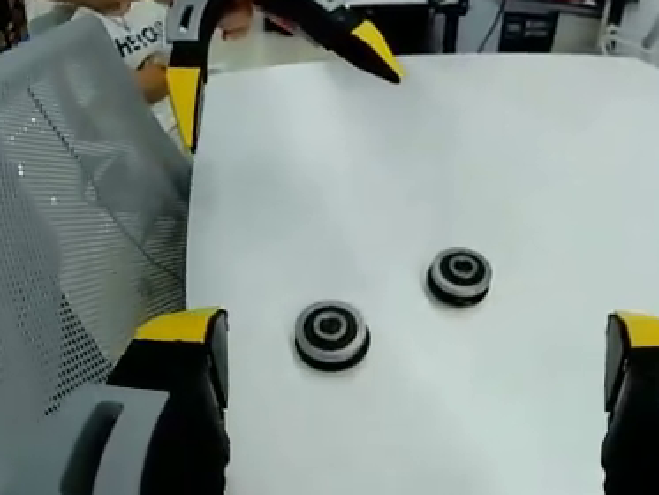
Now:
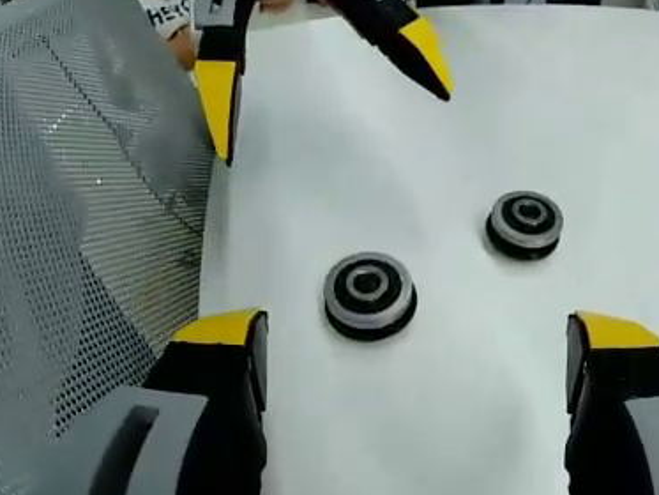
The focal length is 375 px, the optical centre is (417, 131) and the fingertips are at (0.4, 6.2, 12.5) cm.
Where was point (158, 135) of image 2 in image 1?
[128, 173]
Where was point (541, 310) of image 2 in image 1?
[477, 350]
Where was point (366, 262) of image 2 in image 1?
[329, 309]
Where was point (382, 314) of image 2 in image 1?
[343, 350]
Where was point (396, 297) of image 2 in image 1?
[354, 337]
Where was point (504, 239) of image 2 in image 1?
[441, 289]
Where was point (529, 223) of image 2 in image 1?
[462, 276]
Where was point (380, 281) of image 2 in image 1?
[341, 325]
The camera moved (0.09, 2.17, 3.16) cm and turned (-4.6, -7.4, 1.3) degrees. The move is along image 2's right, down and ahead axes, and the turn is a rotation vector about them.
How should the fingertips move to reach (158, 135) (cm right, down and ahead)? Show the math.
Match in image 1: (128, 173)
Lens distortion: too large to triangulate
Depth ≈ 22.8 cm
Right of the camera ≈ -19.0 cm
Down from the camera ≈ 0.3 cm
Offset = (right, down, depth) − fingertips = (-19.0, 0.3, 22.8) − (0.4, 6.2, 12.5) = (-19.4, -5.9, 10.3) cm
Is that point where the fingertips would close? no
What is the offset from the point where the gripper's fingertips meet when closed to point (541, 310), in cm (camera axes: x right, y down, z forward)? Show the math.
Match in image 1: (477, 350)
Lens distortion: too large to triangulate
Depth ≈ 16.7 cm
Right of the camera ≈ 6.3 cm
Down from the camera ≈ 9.1 cm
Offset = (right, down, depth) − fingertips = (6.3, 9.1, 16.7) − (0.4, 6.2, 12.5) = (5.9, 2.9, 4.2) cm
Is that point where the fingertips would close? no
